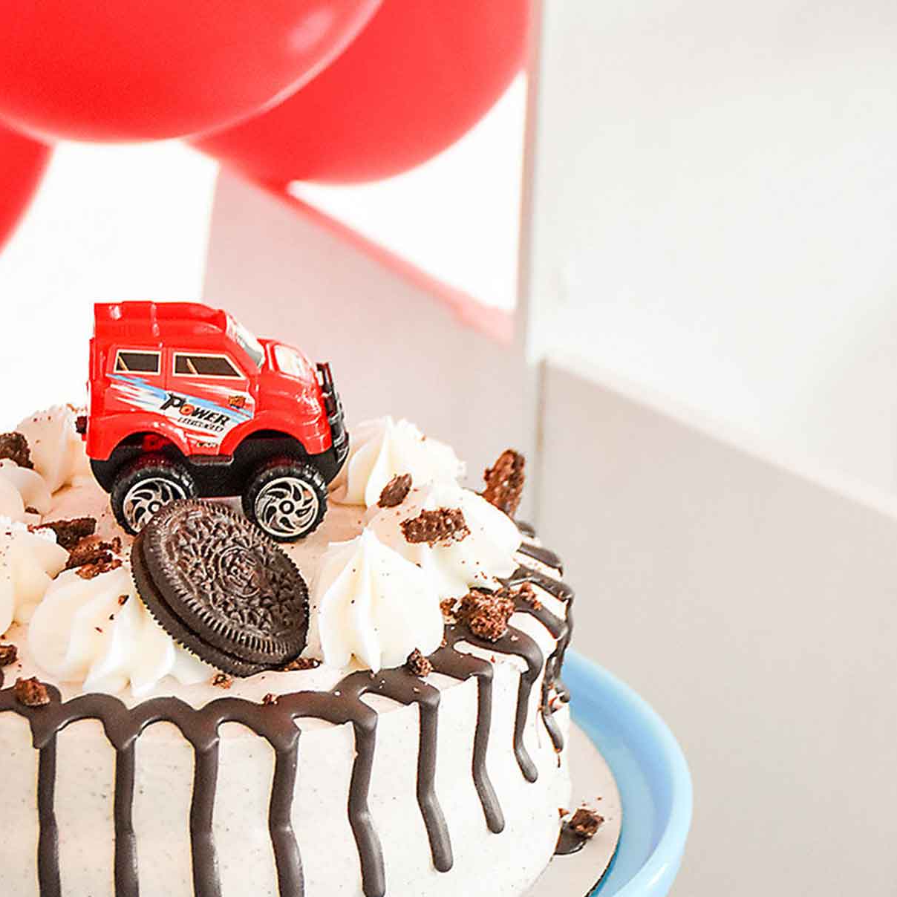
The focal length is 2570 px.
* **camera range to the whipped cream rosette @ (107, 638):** 56.7 centimetres
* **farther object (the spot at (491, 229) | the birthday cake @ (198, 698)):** the spot at (491, 229)
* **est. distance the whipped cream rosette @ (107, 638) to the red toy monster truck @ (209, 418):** 8.2 centimetres
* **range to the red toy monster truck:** 62.3 centimetres
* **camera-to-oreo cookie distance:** 57.1 centimetres
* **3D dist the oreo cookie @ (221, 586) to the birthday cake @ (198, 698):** 2.5 centimetres
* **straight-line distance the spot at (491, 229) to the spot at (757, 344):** 9.8 centimetres
